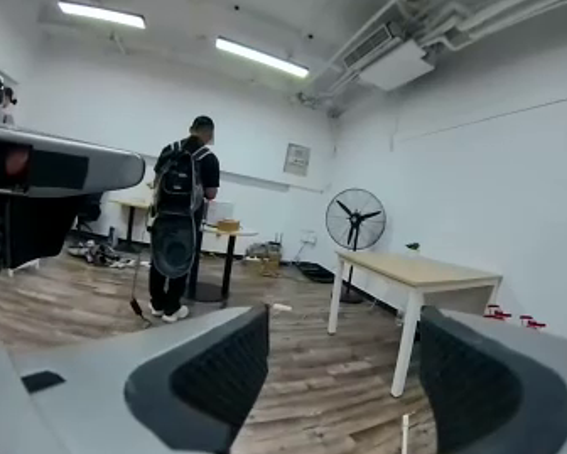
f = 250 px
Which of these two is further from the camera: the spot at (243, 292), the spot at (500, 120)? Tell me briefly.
The spot at (243, 292), I'd say.
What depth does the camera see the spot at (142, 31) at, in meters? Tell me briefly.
Around 3.1 m.
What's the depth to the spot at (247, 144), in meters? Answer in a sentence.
It's 4.2 m away.
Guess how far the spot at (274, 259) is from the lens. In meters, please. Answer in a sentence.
The camera is 4.3 m from the spot at (274, 259).
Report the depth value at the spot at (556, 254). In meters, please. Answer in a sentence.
The depth is 1.1 m.
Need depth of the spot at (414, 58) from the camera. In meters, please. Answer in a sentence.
It's 2.0 m away.
